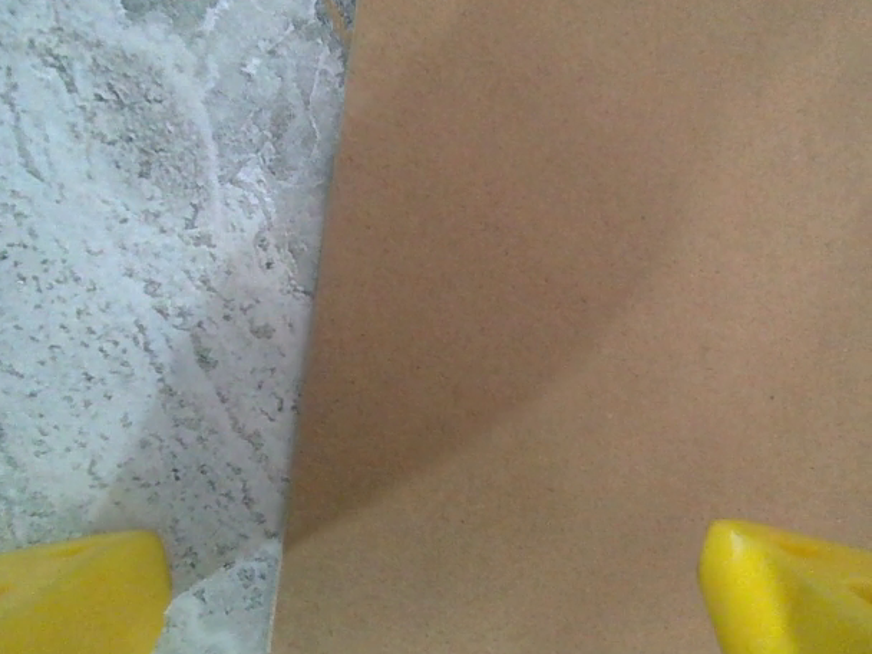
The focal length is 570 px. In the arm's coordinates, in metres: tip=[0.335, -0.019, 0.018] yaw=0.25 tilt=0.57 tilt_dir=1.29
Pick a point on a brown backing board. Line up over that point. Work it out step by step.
Brown backing board: pixel (593, 339)
Spot straight below the gripper: (403, 527)
Error right in the image: about 0.041 m
Error up in the image: about 0.036 m
Image right, in the arm's axes = (cos(yaw), sin(yaw)) = (cos(0.25), sin(0.25)) = (0.969, 0.247)
Image up, in the arm's axes = (-sin(yaw), cos(yaw)) = (-0.247, 0.969)
Move = error right * image right + error up * image up = 0.041 * (0.969, 0.247) + 0.036 * (-0.247, 0.969) = (0.031, 0.045) m
New position = tip + move = (0.335, -0.019) + (0.031, 0.045) = (0.366, 0.026) m
Distance to move = sqrt(0.031^2 + 0.045^2) = 0.055 m
Lined up to begin with (within 0.02 m)? 0.055 >= 0.02, so no
